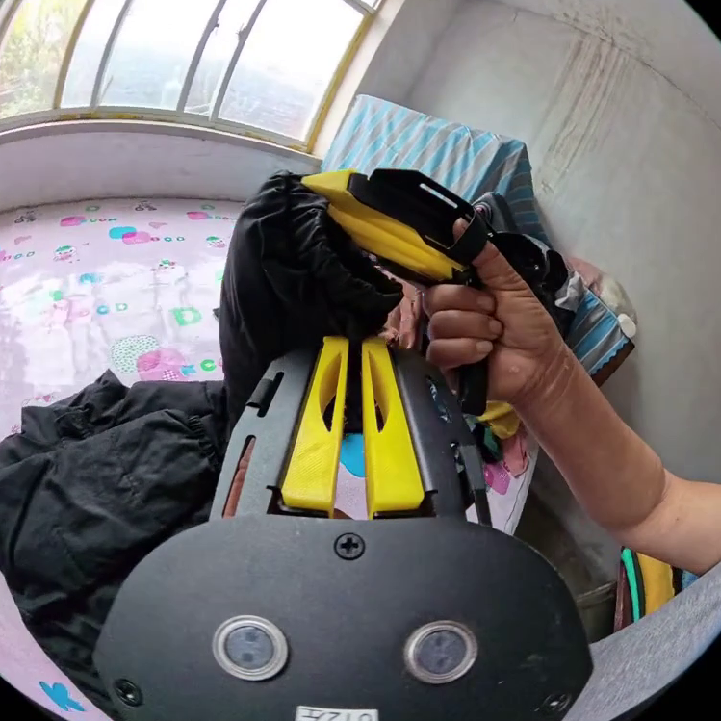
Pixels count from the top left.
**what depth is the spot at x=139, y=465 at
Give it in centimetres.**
31.7 centimetres

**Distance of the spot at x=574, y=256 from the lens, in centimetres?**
128.7 centimetres

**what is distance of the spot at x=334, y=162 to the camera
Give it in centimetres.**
143.8 centimetres

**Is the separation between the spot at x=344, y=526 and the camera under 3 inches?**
yes

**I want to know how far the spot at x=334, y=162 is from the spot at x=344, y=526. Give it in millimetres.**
1908 millimetres

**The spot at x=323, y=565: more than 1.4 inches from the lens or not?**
yes

